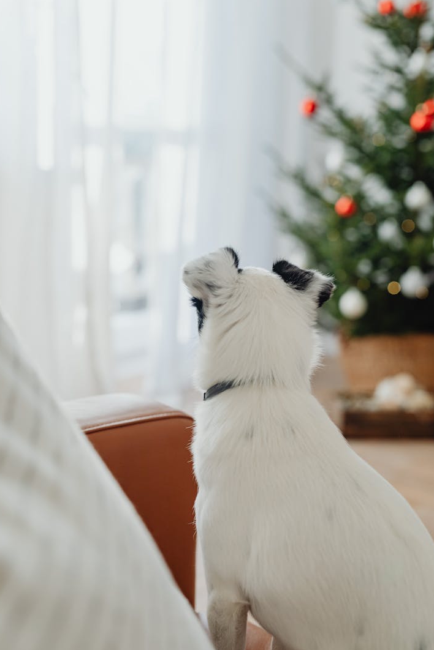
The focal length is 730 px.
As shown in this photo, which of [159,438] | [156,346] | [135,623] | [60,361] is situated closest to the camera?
[135,623]

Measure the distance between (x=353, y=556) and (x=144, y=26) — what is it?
9.40 ft

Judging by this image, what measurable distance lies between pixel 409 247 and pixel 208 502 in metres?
2.34

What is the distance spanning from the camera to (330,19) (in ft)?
14.3

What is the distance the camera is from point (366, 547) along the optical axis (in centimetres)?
82

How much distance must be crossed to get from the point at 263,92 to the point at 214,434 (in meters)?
3.21

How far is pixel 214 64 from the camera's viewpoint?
348cm

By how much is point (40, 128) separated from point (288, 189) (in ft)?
5.88

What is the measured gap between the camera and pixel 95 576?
469mm

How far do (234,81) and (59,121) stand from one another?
122 centimetres

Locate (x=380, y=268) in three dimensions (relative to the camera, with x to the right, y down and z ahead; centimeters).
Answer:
(72, -25, 321)

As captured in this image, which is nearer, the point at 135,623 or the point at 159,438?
the point at 135,623

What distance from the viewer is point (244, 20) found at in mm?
3612

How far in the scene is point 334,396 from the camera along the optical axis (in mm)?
3349

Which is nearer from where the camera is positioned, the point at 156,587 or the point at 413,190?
the point at 156,587

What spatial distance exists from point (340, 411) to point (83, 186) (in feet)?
4.56

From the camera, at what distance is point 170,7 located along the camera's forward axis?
324 centimetres

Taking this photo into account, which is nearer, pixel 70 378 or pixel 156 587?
pixel 156 587

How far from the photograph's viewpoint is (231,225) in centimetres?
377

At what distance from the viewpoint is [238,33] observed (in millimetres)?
3592

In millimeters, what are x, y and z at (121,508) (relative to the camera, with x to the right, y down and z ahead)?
(-71, 138, 544)

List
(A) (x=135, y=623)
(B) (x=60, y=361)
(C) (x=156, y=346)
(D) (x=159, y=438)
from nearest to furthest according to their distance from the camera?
(A) (x=135, y=623), (D) (x=159, y=438), (B) (x=60, y=361), (C) (x=156, y=346)

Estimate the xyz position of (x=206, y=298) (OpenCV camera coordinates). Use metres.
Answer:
(-0.01, -0.04, 1.05)
